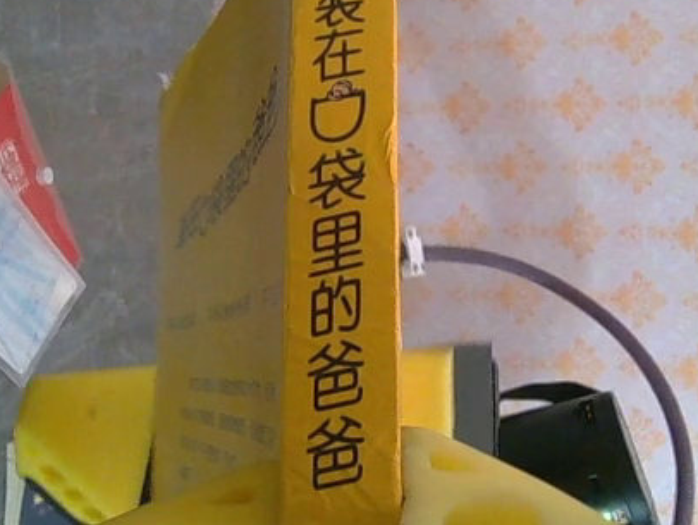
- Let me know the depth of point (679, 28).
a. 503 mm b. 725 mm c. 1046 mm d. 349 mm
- b
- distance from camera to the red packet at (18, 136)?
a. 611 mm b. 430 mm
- b
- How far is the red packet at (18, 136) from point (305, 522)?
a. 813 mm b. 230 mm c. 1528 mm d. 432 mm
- d
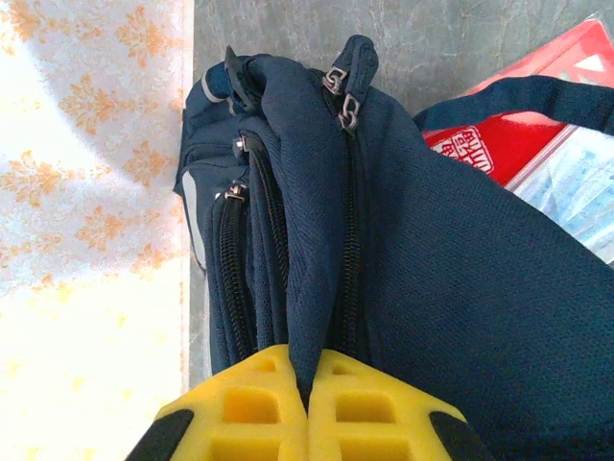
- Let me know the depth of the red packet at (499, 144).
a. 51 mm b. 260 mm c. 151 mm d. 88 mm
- b
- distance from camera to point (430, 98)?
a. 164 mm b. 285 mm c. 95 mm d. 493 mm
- b
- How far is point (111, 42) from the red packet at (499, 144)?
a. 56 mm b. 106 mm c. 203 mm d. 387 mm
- d
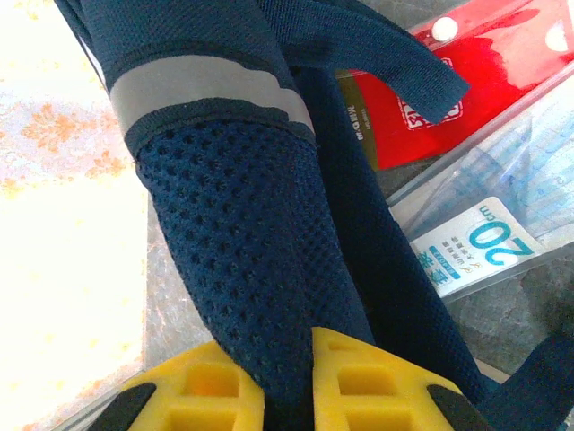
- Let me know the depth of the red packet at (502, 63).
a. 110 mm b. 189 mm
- b
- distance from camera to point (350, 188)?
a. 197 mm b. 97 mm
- a
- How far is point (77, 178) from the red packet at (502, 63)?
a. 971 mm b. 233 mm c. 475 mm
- c
